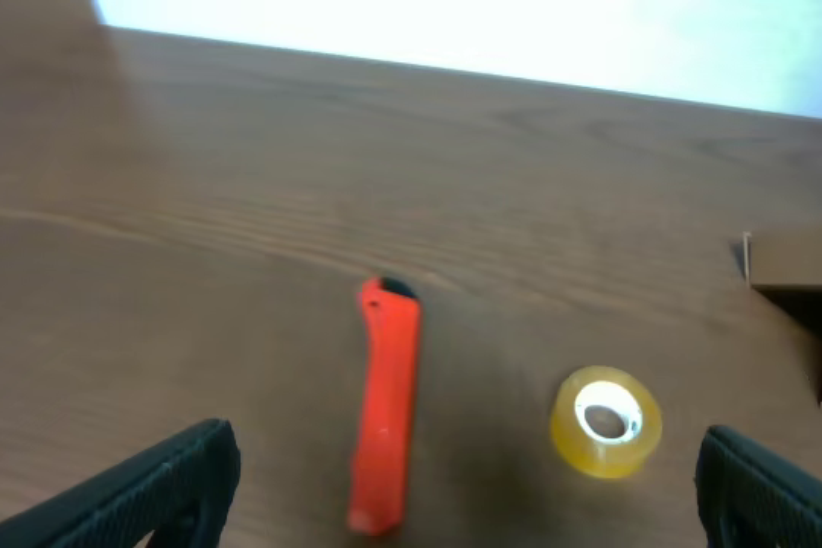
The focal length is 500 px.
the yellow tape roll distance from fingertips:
7.5 in
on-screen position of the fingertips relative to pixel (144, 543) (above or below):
above
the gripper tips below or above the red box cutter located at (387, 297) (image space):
below
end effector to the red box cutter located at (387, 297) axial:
7.6 in
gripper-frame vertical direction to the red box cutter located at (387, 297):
down
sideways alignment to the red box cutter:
left: 1.8 in
